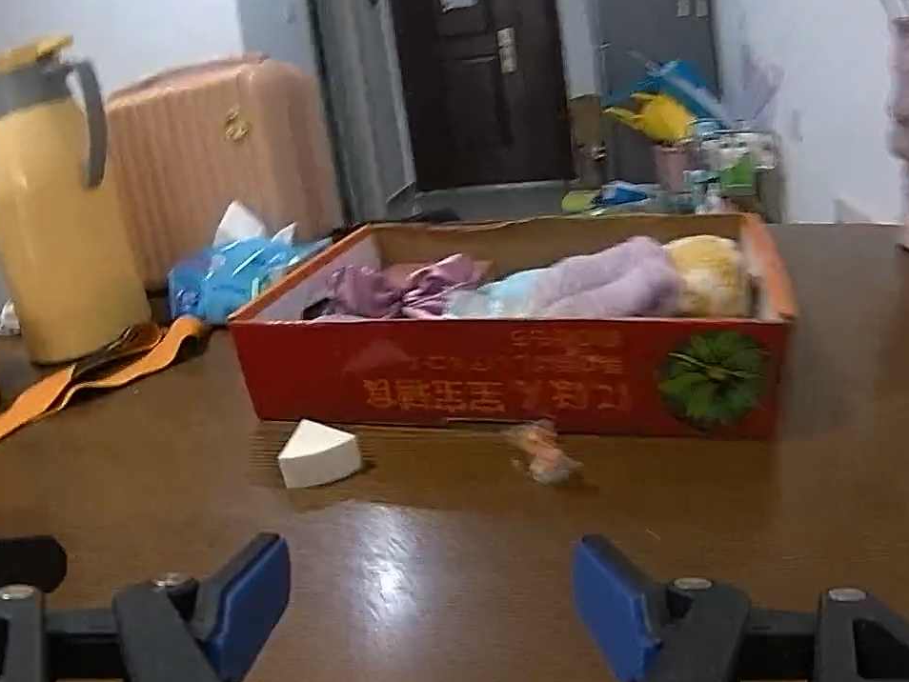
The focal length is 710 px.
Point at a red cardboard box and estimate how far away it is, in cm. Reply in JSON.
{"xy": [517, 385], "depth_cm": 38.3}
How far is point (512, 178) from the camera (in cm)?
480.1
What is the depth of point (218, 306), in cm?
62.4
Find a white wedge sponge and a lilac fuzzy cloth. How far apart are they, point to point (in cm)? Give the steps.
White wedge sponge: pixel (317, 453), depth ≈ 37.2 cm
Lilac fuzzy cloth: pixel (608, 280), depth ≈ 45.0 cm
Gap in the image plane ≈ 20.4 cm
Depth gap = 45.0 - 37.2 = 7.8 cm
Distance = √(gap in the image plane² + depth gap²) = √(20.4² + 7.8²) = 21.8 cm
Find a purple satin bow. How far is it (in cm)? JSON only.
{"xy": [408, 285], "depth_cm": 51.1}
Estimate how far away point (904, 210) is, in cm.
60.3
